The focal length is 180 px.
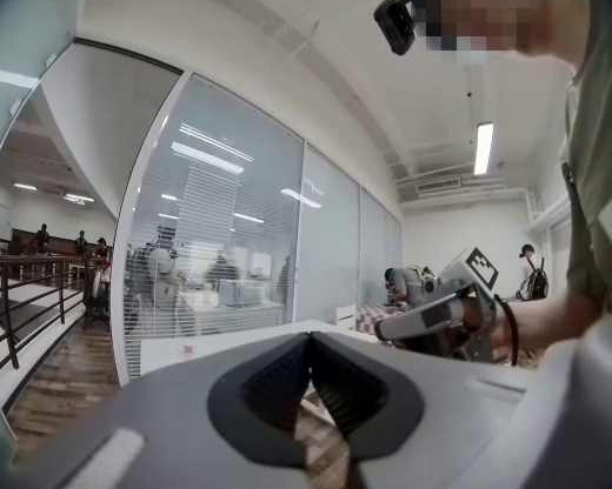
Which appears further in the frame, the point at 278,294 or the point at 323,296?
the point at 323,296

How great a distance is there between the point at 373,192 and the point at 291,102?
1.849 m

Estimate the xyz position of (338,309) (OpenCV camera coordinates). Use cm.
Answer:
(30.0, 60.2, 156.6)

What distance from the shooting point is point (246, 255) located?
1.087 meters

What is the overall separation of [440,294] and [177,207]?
1.074m

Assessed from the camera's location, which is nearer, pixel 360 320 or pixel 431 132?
pixel 360 320

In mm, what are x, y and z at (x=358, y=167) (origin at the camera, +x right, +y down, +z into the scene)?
(752, -1111, 2398)

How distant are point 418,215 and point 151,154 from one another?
4.957 meters

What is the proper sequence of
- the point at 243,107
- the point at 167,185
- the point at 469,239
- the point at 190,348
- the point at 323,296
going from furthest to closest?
1. the point at 469,239
2. the point at 323,296
3. the point at 243,107
4. the point at 167,185
5. the point at 190,348

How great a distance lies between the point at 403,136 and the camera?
273.0 centimetres

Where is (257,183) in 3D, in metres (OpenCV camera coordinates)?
(-0.336, -0.421, 1.171)

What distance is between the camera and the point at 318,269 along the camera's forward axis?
1568mm

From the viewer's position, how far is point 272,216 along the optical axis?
4.110 ft

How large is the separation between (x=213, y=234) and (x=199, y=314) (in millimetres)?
455

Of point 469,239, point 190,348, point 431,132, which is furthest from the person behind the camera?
point 469,239

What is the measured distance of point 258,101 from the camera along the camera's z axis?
116.2 centimetres

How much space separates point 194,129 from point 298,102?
117.4cm

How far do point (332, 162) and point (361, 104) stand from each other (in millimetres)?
1375

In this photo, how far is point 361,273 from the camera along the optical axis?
2218 mm

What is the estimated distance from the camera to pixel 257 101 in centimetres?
115.2

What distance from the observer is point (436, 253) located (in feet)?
11.621

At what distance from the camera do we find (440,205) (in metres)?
3.569

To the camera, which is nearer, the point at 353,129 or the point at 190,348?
the point at 190,348
